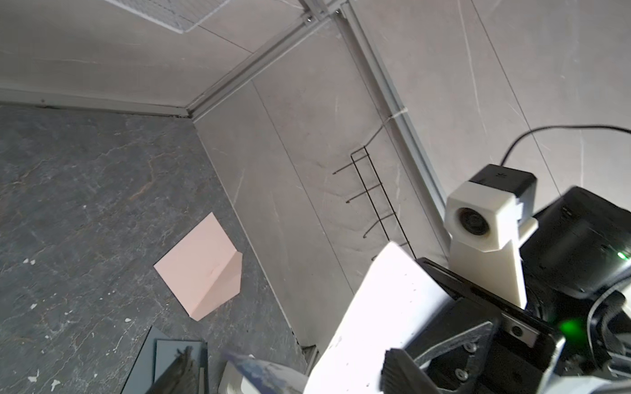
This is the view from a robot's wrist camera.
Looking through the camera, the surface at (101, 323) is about 0.40 m away.
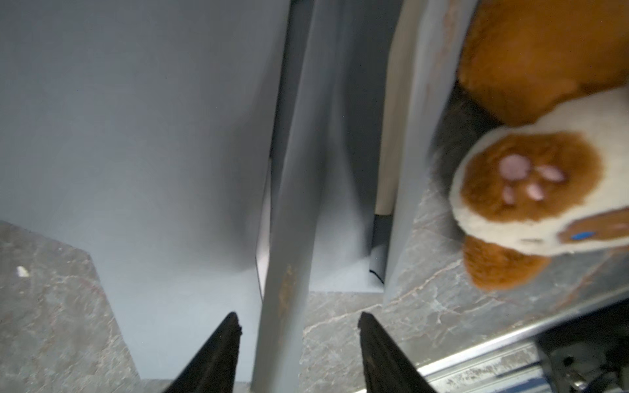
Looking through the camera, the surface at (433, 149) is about 0.10 m away.
